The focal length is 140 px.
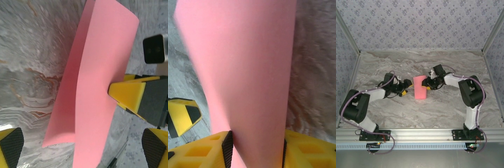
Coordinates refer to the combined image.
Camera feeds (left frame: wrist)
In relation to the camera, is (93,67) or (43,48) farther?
(93,67)

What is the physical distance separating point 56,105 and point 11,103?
0.192ft

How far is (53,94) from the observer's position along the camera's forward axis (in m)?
0.155

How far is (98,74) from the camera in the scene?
16.1 centimetres

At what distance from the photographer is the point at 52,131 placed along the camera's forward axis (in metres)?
0.168

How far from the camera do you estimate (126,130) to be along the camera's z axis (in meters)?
0.645

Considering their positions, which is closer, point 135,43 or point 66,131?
point 66,131

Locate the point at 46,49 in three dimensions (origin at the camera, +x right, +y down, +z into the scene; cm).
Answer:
(-3.6, -3.3, 13.1)

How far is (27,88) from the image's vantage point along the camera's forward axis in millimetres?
123

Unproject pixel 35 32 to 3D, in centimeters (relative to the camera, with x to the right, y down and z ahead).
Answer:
(-4.2, -4.4, 11.7)

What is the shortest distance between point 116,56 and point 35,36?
97 millimetres

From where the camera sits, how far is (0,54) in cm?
9.7

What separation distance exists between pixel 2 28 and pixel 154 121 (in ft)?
0.570

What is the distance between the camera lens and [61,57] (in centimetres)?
15.3

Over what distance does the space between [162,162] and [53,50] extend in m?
0.124

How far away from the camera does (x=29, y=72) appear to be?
12.1 cm

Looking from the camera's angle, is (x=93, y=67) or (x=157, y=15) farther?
(x=157, y=15)
